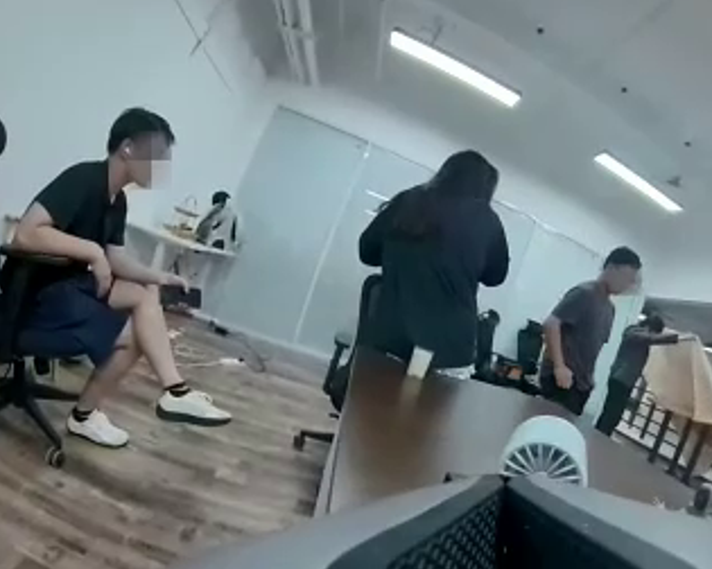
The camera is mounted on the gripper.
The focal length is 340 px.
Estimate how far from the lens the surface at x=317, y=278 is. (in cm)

382.4

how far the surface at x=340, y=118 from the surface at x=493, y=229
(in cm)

326.5

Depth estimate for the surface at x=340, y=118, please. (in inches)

150.9

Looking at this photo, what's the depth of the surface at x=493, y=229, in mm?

1105

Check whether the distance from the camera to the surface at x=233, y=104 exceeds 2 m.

Yes

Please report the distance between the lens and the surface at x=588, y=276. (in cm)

379.5

